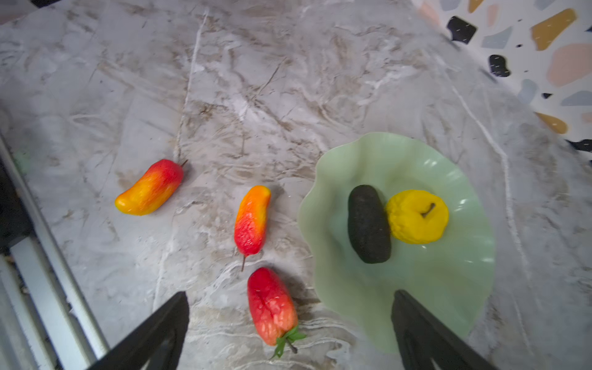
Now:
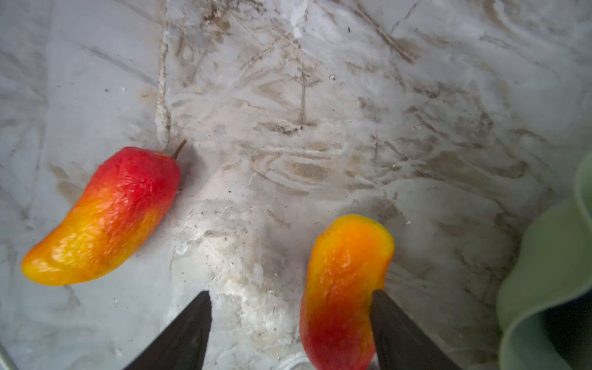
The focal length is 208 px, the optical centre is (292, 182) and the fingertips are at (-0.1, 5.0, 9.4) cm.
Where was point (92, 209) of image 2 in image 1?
[147, 181]
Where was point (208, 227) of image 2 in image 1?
[194, 200]
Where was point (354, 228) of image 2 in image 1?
[254, 189]
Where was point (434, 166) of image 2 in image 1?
[300, 172]
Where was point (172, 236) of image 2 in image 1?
[175, 204]
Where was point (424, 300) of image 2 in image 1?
[297, 231]
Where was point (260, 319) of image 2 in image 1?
[217, 244]
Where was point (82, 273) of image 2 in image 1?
[138, 207]
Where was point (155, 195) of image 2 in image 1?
[174, 178]
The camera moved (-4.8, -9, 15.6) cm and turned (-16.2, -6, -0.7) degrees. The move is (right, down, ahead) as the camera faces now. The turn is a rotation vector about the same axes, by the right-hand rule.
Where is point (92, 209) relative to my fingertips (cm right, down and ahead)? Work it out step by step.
Match in image 1: (147, 181)
Lens distortion: small
Without the rotation = (147, 181) rotated by (16.2, 6, 0.7) degrees = (173, 121)
Parallax in y = 121 - 209 = -88 px
Pixels from centre = 121 - 182 = -61 px
Depth = (focal length * move down - pixels from centre * move ahead) / parallax = (208 * (-9) - (-61) * 15.6) / (-88) = (-1872 - (-951.6)) / (-88) = -920.4 / (-88) = 10.5 cm
Right of the camera = (x - centre x) * depth / focal length = (92 - 292) * 10.5 / 208 = -10.1 cm
Down from the camera = (y - centre y) * depth / focal length = (209 - 182) * 10.5 / 208 = 1.4 cm
Offset = (right, down, depth) - fingertips = (-10.1, 1.4, 10.5) - (-0.1, 5.0, 9.4) = (-10.0, -3.6, 1.1) cm
Would closing now pinch that exact spot? no
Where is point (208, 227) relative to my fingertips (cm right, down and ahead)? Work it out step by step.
Match in image 1: (194, 200)
Lens distortion: small
Without the rotation = (194, 200) rotated by (16.2, 6, 0.7) degrees = (218, 140)
Parallax in y = 140 - 227 = -87 px
Pixels from centre = 140 - 182 = -42 px
Depth = (focal length * move down - pixels from centre * move ahead) / parallax = (208 * (-9) - (-42) * 15.6) / (-87) = (-1872 - (-655.2)) / (-87) = -1216.8 / (-87) = 14.0 cm
Right of the camera = (x - centre x) * depth / focal length = (208 - 292) * 14.0 / 208 = -5.7 cm
Down from the camera = (y - centre y) * depth / focal length = (227 - 182) * 14.0 / 208 = 3.0 cm
Offset = (right, down, depth) - fingertips = (-5.7, 3.0, 14.0) - (-0.1, 5.0, 9.4) = (-5.6, -2.0, 4.6) cm
Would closing now pinch that exact spot? no
